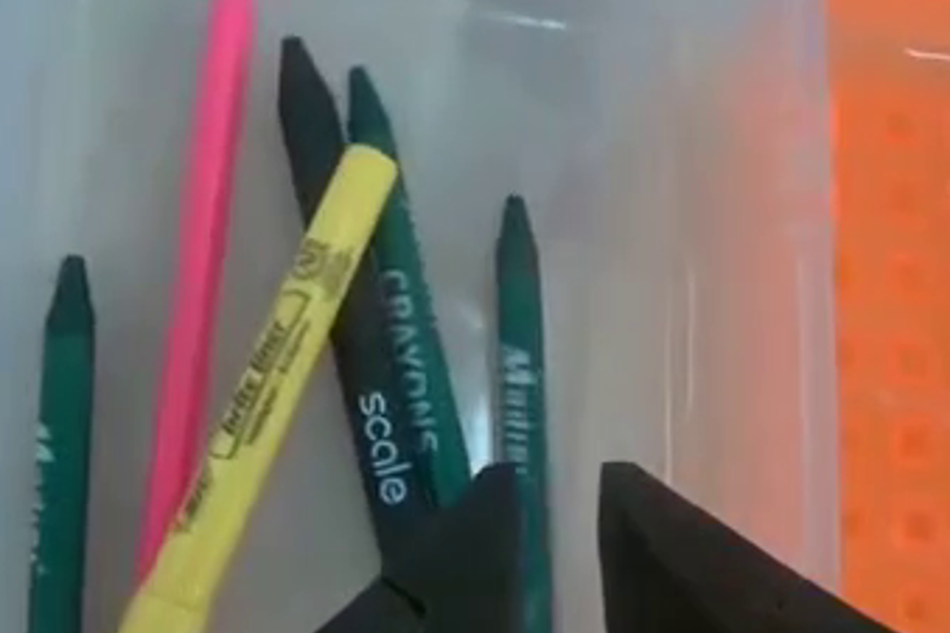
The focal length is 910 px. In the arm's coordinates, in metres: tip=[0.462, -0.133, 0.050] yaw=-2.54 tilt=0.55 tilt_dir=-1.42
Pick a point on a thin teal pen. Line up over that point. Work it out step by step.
Thin teal pen: pixel (511, 301)
Where the gripper would land: (449, 490)
Error right in the image ≈ 0.010 m
Error up in the image ≈ 0.034 m
Image right, in the arm's axes = (cos(yaw), sin(yaw)) = (cos(-2.54), sin(-2.54)) = (-0.824, -0.566)
Image up, in the arm's axes = (-sin(yaw), cos(yaw)) = (0.566, -0.824)
Move = error right * image right + error up * image up = 0.010 * (-0.824, -0.566) + 0.034 * (0.566, -0.824) = (0.011, -0.034) m
Goal = tip + move = (0.462, -0.133) + (0.011, -0.034) = (0.473, -0.167) m
Distance to move = sqrt(0.011^2 + (-0.034)^2) = 0.036 m
Lined up before moving (within 0.02 m)? 0.036 >= 0.02, so no
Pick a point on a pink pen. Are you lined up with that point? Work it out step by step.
Pink pen: pixel (231, 4)
Where the gripper would land: (449, 490)
Error right in the image ≈ -0.041 m
Error up in the image ≈ 0.084 m
Image right, in the arm's axes = (cos(yaw), sin(yaw)) = (cos(-2.54), sin(-2.54)) = (-0.824, -0.566)
Image up, in the arm's axes = (-sin(yaw), cos(yaw)) = (0.566, -0.824)
Move = error right * image right + error up * image up = -0.041 * (-0.824, -0.566) + 0.084 * (0.566, -0.824) = (0.081, -0.046) m
Goal = tip + move = (0.462, -0.133) + (0.081, -0.046) = (0.543, -0.179) m
Distance to move = sqrt(0.081^2 + (-0.046)^2) = 0.093 m
Lined up (within 0.02 m)? 0.093 >= 0.02, so no
